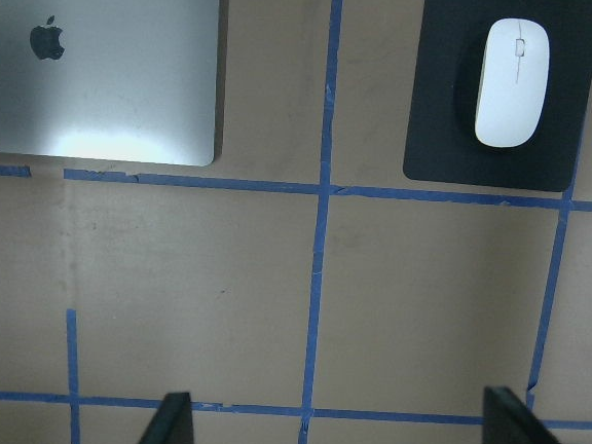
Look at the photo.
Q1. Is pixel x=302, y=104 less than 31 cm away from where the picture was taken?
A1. No.

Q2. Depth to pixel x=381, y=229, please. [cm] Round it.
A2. 47

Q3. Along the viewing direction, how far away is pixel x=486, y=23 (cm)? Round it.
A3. 43

